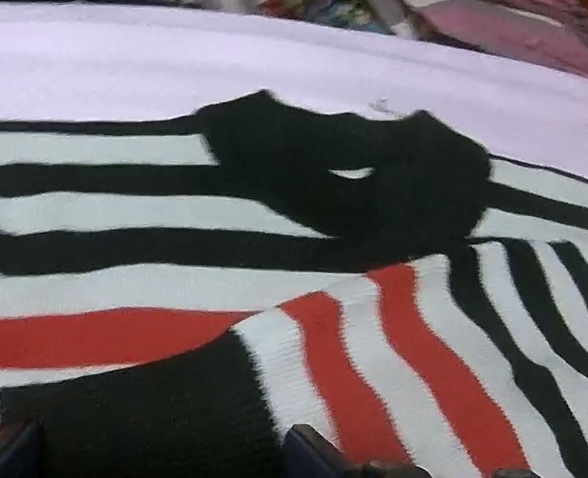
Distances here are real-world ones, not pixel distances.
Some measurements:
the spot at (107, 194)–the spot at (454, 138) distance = 20.0 centimeters.
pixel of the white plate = No white plate in this image.
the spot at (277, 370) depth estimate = 16.7 centimeters.
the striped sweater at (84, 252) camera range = 19.2 centimeters.
